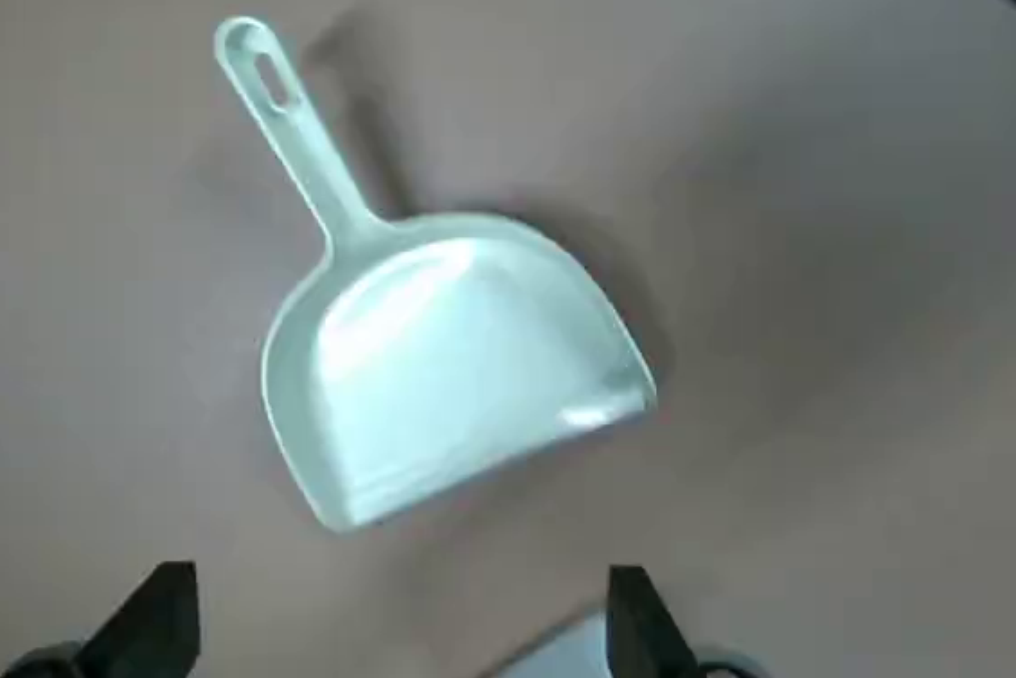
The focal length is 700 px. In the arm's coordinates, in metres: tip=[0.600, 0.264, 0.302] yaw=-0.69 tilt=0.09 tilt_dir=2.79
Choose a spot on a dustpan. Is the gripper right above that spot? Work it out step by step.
Dustpan: pixel (441, 356)
Spot straight below the gripper: (478, 352)
Offset right in the picture ≈ -0.024 m
Offset up in the picture ≈ -0.003 m
Picture right, in the arm's axes = (cos(yaw), sin(yaw)) = (cos(-0.69), sin(-0.69)) = (0.771, -0.637)
Picture up, in the arm's axes = (-sin(yaw), cos(yaw)) = (0.637, 0.771)
Move = offset right × picture right + offset up × picture up = -0.024 × (0.771, -0.637) + (-0.003) × (0.637, 0.771) = (-0.020, 0.013) m
New position = tip + move = (0.600, 0.264) + (-0.020, 0.013) = (0.580, 0.277) m
Length of the move = √((-0.020)² + 0.013²) = 0.024 m
Lined up (within 0.02 m)? 0.024 ≥ 0.02, so no
